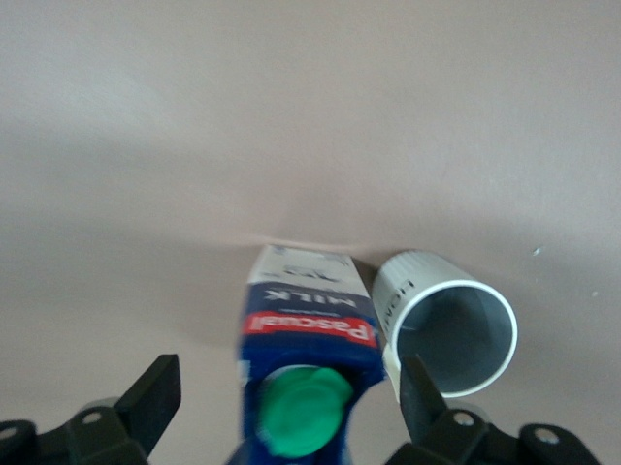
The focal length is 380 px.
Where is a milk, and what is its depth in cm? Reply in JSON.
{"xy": [308, 335], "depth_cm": 19.6}
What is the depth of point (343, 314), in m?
0.223
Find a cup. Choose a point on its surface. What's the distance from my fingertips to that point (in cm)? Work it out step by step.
Where the fingertips would meet: at (289, 378), depth ≈ 16.4 cm
Cup: at (448, 327), depth ≈ 31.3 cm
Forward = object depth − fingertip depth = 31.3 − 16.4 = 14.9 cm
Right of the fingertips ≈ 12.3 cm
Down from the fingertips ≈ 1.4 cm
Straight-line distance = √(forward² + right² + down²) = √(14.9² + 12.3² + 1.4²) = 19.4 cm
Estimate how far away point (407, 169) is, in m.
0.313
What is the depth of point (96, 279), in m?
0.327
